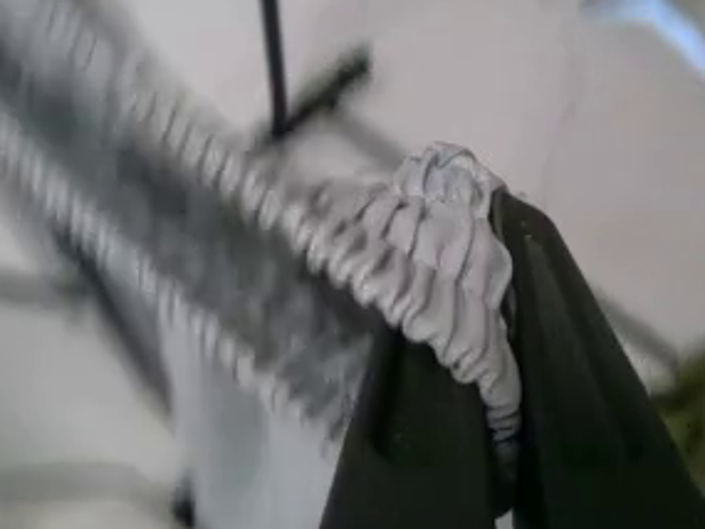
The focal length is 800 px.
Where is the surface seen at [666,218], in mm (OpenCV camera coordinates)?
(493, -72, 1219)

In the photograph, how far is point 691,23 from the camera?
1358 millimetres

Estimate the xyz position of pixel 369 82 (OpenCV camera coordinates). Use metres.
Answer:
(0.030, -0.306, 1.337)

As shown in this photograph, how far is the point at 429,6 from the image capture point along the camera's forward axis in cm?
142.1

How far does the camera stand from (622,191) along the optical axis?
124.2 cm

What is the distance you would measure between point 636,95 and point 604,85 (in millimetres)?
58

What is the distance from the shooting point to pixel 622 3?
4.611 feet

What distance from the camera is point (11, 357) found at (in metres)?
1.09

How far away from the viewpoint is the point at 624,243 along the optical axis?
3.930ft

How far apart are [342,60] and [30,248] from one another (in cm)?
56.0

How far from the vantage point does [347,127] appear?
4.219ft

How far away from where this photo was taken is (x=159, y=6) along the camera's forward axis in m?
1.41

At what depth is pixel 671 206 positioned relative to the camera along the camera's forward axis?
48.49 inches

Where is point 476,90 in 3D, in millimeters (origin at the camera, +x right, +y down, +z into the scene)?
(210, -295, 1333)

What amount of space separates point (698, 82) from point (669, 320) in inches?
18.84

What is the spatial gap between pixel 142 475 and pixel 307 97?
620mm

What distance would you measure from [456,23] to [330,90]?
28.7 centimetres
